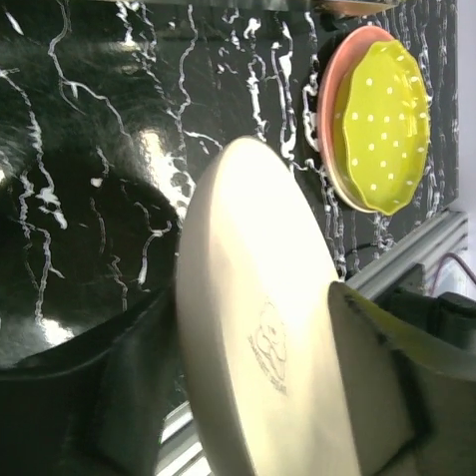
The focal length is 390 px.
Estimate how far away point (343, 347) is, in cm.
12.1
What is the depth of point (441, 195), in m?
0.66
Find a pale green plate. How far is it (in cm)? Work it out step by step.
Pixel: (385, 119)
Opposite edges: (386, 42), (386, 214)
Size in the image = 214 - 42 = 172 px
Actual size ≈ 19.2 cm
Distance from the camera = focal length · actual size / size in the image = 390 · 19.2 / 172 = 43.5 cm
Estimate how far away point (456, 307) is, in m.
0.46
